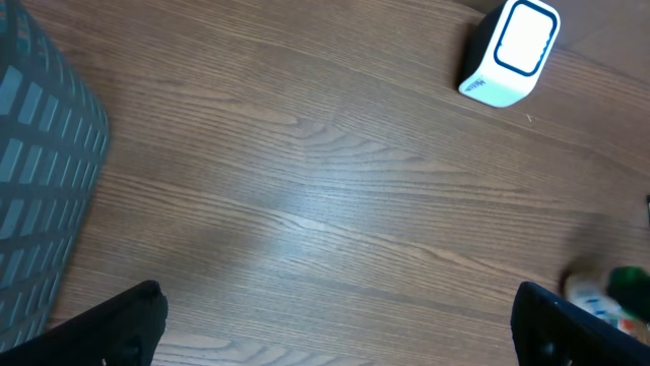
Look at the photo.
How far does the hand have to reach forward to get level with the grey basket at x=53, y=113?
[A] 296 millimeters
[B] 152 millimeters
B
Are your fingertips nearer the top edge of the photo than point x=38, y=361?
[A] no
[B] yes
B
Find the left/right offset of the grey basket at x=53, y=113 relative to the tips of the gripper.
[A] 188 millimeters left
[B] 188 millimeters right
A
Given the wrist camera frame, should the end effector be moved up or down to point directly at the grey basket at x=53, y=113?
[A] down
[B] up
B
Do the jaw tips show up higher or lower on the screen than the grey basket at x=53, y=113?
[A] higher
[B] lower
B
